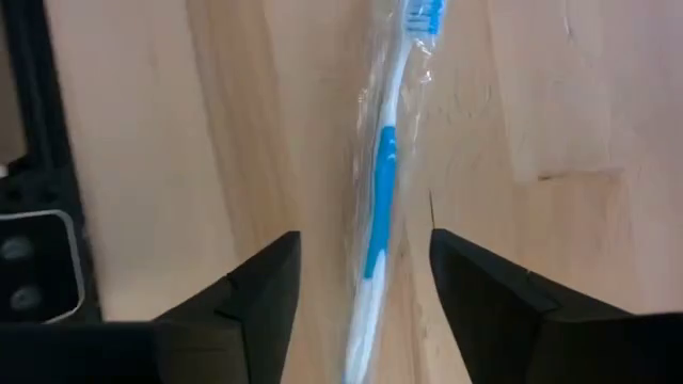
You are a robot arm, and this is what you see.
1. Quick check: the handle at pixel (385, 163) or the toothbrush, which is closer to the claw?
Closer one's the handle.
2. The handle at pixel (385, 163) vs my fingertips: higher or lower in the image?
The handle at pixel (385, 163) is higher in the image.
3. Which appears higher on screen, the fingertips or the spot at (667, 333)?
In the camera image, the fingertips appear higher than the spot at (667, 333).
